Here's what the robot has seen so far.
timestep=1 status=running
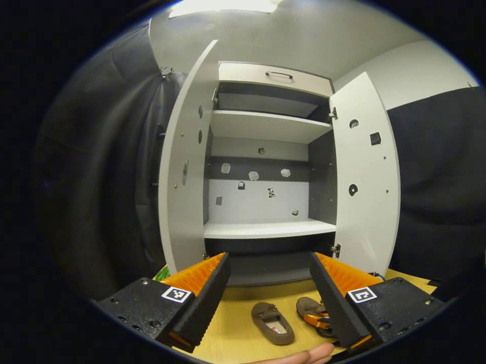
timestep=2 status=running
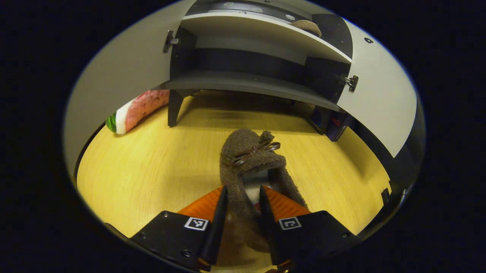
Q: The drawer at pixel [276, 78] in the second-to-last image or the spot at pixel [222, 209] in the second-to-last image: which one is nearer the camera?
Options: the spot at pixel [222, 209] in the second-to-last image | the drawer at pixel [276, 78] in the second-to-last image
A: the drawer at pixel [276, 78] in the second-to-last image
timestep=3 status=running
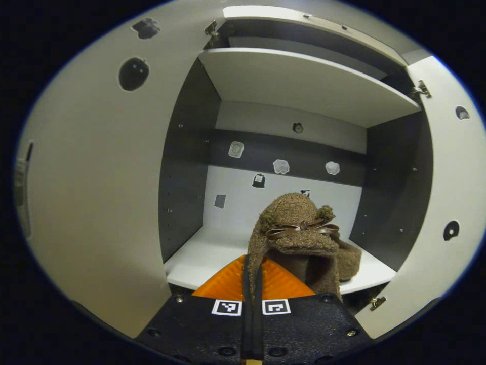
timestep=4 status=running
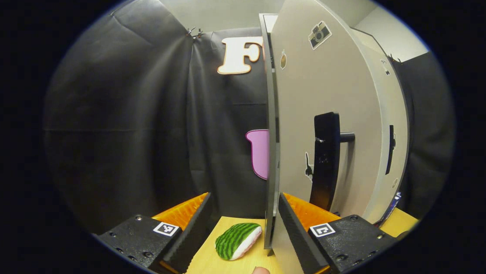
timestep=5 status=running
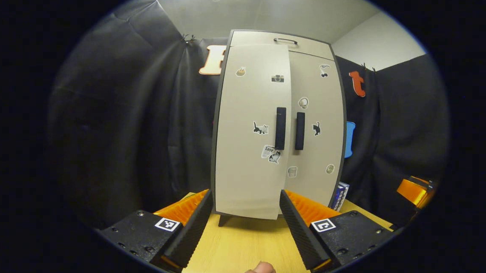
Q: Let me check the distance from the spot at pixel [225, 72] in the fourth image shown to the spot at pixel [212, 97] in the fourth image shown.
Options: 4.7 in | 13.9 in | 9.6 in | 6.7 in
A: 6.7 in
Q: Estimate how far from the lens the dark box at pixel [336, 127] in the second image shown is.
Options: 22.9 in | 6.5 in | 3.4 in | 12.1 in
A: 12.1 in
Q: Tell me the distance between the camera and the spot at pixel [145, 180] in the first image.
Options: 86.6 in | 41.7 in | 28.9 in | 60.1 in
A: 28.9 in
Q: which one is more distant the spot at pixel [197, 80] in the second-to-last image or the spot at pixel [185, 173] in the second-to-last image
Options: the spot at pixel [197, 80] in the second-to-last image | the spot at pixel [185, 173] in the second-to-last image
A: the spot at pixel [197, 80] in the second-to-last image
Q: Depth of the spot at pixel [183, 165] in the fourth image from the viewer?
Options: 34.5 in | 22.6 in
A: 22.6 in
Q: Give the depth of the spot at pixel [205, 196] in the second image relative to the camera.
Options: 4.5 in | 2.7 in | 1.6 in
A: 4.5 in
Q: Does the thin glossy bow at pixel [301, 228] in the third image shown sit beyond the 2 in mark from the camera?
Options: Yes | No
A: Yes
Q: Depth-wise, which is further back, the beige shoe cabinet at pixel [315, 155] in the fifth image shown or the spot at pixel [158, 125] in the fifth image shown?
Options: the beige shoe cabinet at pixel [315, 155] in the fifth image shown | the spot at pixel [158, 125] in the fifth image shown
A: the spot at pixel [158, 125] in the fifth image shown
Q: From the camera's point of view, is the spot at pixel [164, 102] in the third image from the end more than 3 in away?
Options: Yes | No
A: Yes
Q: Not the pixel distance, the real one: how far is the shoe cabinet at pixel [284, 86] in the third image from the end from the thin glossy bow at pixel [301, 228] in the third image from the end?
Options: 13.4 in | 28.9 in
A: 13.4 in
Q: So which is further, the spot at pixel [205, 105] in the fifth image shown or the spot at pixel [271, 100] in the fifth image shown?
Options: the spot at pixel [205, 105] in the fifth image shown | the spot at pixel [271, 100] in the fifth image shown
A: the spot at pixel [205, 105] in the fifth image shown
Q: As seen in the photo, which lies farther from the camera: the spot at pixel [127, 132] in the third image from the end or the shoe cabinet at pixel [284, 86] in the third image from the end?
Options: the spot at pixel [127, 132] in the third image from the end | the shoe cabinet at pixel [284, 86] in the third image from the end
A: the shoe cabinet at pixel [284, 86] in the third image from the end
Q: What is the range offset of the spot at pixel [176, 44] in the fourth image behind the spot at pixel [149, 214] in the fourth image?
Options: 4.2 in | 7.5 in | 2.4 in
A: 7.5 in
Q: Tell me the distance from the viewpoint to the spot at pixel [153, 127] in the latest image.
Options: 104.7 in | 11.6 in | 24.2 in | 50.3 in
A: 24.2 in
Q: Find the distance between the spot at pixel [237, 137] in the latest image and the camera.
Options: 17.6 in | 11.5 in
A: 17.6 in
